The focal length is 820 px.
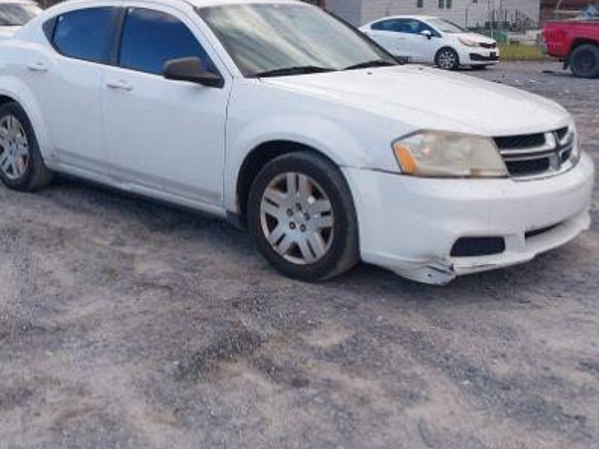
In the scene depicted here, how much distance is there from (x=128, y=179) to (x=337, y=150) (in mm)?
1837

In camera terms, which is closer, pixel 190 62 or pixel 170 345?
pixel 170 345

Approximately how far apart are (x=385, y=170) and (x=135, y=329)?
149cm

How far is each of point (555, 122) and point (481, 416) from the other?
7.04ft

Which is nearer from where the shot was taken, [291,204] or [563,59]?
[291,204]

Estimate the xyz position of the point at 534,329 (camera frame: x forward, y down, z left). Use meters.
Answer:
(4.10, 0.51, -1.14)

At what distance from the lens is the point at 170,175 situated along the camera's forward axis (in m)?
5.20

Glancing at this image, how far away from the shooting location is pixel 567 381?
11.8 feet

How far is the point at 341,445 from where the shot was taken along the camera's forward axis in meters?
3.04

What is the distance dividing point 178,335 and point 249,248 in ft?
4.83

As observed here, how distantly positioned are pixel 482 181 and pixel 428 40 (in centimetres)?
1642

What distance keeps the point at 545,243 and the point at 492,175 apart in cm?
57

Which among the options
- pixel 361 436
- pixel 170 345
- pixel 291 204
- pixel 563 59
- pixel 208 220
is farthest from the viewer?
pixel 563 59

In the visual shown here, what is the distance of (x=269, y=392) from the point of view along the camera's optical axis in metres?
3.41

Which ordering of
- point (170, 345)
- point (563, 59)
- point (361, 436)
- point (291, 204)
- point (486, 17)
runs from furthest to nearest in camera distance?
point (486, 17)
point (563, 59)
point (291, 204)
point (170, 345)
point (361, 436)

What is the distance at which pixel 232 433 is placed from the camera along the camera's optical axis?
3096 mm

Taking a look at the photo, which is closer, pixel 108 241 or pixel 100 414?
pixel 100 414

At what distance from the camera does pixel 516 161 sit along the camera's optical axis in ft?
14.5

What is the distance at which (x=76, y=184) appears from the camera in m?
6.81

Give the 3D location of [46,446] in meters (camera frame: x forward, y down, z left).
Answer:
(2.96, 0.81, 0.92)

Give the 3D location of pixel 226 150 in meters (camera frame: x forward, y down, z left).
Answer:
(4.82, -0.44, 0.43)

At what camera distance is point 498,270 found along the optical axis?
16.1ft

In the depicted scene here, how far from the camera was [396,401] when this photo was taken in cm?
336
